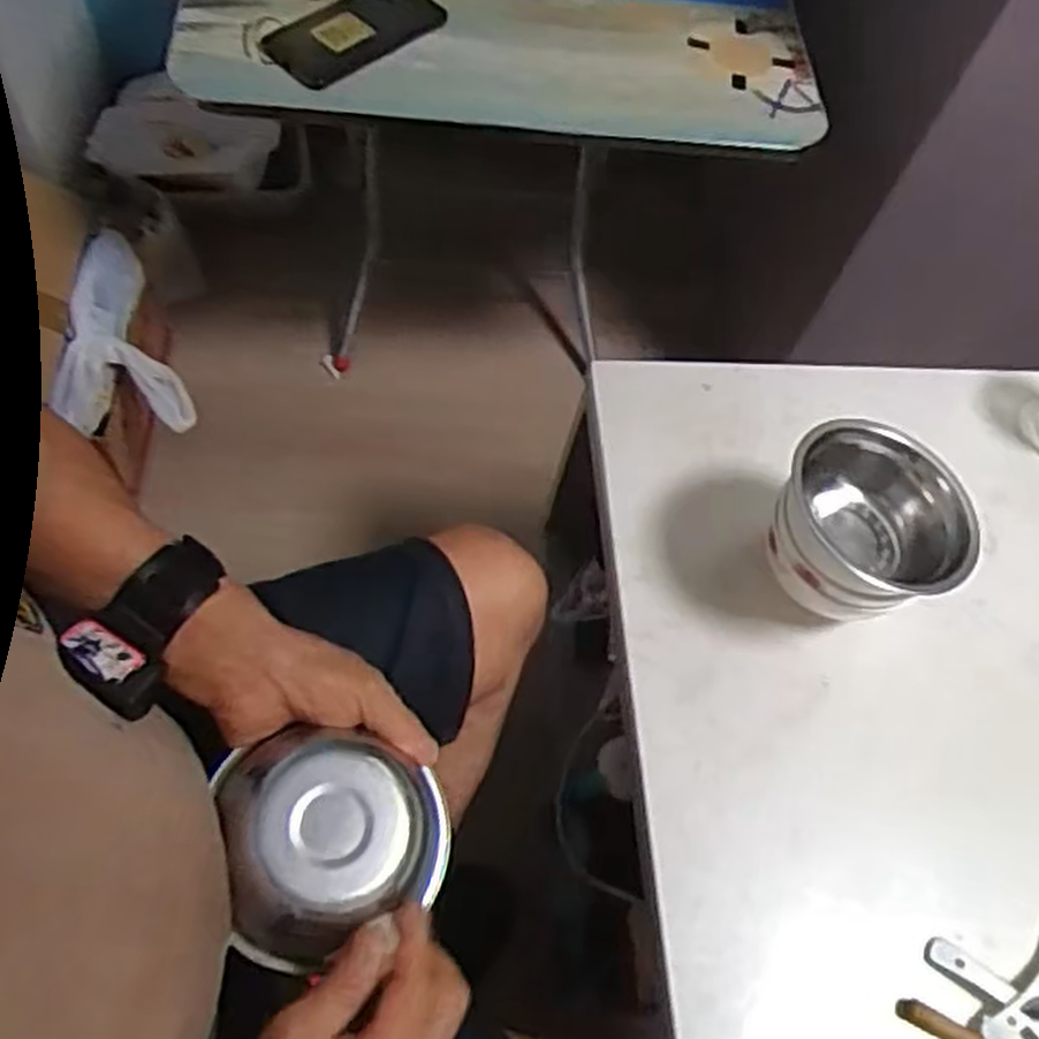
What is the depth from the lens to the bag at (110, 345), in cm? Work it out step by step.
Edges: (102, 227), (180, 434)
Actual span across the line of sight ≈ 23.5 cm
Span in pixels = sqrt((180 - 102)^2 + (434 - 227)^2) = 221 px
Focal length ≈ 920 px
Distance from the camera = focal length * actual span / span in pixels = 920 * 23.5 / 221 = 97.8 cm
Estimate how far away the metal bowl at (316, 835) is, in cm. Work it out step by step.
Edges: (305, 724), (305, 975)
Actual span across the line of sight ≈ 12.8 cm
Span in pixels = 975 - 724 = 251 px
Distance from the camera = focal length * actual span / span in pixels = 920 * 12.8 / 251 = 46.9 cm
